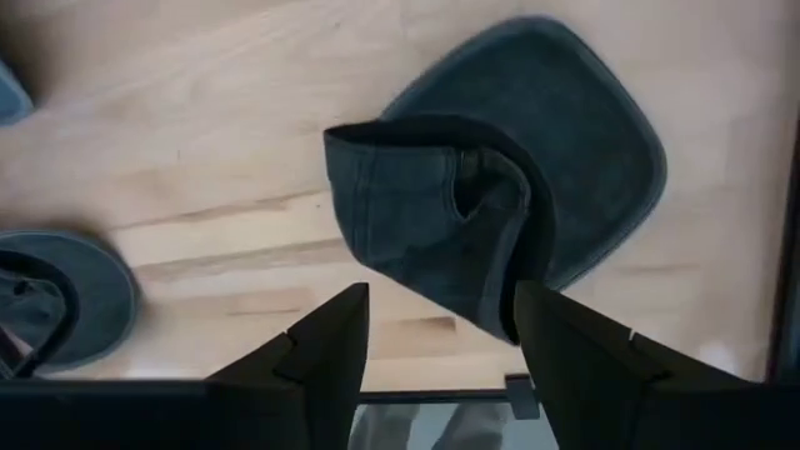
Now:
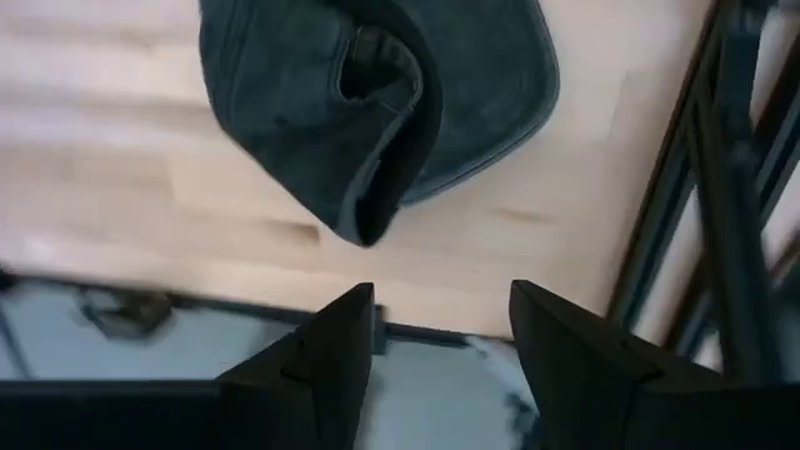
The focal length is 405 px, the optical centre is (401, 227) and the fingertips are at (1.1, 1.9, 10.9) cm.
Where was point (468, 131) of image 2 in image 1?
[586, 217]
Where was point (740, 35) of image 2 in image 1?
out of view
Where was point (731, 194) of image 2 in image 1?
out of view
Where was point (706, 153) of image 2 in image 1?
out of view
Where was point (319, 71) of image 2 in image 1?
[435, 199]
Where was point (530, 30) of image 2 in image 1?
[620, 110]
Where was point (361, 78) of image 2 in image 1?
[470, 190]
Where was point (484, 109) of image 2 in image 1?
[595, 193]
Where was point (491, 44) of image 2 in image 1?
[585, 131]
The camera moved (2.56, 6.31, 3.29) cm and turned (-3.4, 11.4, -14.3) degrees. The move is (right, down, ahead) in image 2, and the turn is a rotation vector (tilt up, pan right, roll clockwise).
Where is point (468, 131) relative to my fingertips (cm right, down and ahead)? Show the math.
Match in image 1: (586, 217)
Lens distortion: small
Without the rotation = (586, 217) rotated by (3.4, -11.4, 14.3) degrees = (496, 228)
Parallax in y = 228 − 131 = 97 px
Pixels from centre = 228 − 227 = 1 px
Depth = (focal length × move down − pixels from centre × move ahead) / parallax = (405 × 6.31 − 1 × 3.29) / 97 = (2555.55 − 3.29) / 97 = 2552.26 / 97 = 26.3 cm
Right of the camera = (x − centre x) × depth / focal length = (468 − 401) × 26.3 / 405 = 4.4 cm
Down from the camera = (y − centre y) × depth / focal length = (131 − 227) × 26.3 / 405 = -6.2 cm
From the fingertips = (right, down, depth) − fingertips = (4.4, -6.2, 26.3) − (1.1, 1.9, 10.9) = (3.3, -8.1, 15.4) cm
Between the fingers? no
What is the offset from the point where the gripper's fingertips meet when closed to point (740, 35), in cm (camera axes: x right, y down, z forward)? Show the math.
Match in image 1: out of view, so can't triangulate
Depth ≈ 23.3 cm
Right of the camera ≈ 19.8 cm
Down from the camera ≈ -11.2 cm
From the fingertips = (right, down, depth) − fingertips = (19.8, -11.2, 23.3) − (1.1, 1.9, 10.9) = (18.7, -13.1, 12.4) cm
Between the fingers? no
